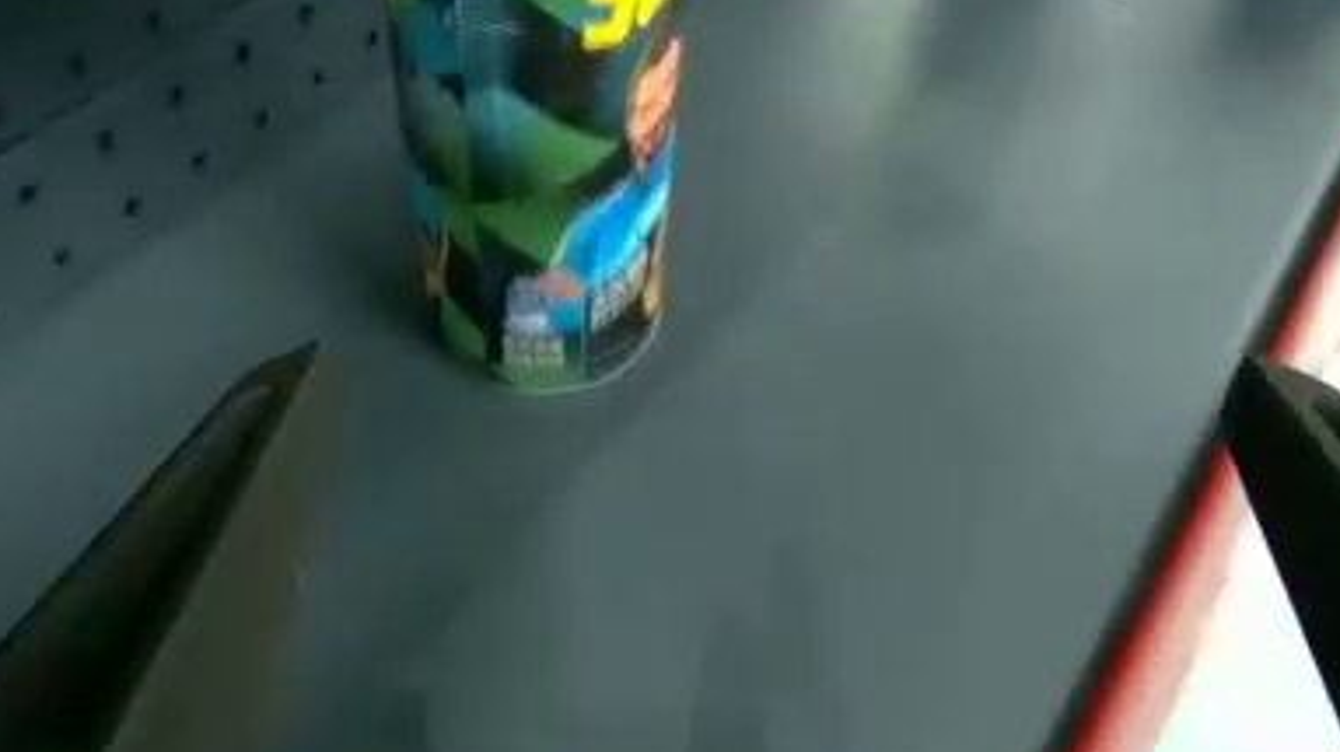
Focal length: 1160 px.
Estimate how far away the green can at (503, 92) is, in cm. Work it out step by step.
True size ≈ 6.5 cm
Edges: (397, 92), (680, 92)
Apparent size = 680 − 397 = 283 px
Distance = focal length × true size ÷ apparent size = 1160 × 6.5 ÷ 283 = 26.6 cm
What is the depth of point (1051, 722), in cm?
27.7
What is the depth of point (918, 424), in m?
0.325
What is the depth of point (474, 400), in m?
0.324
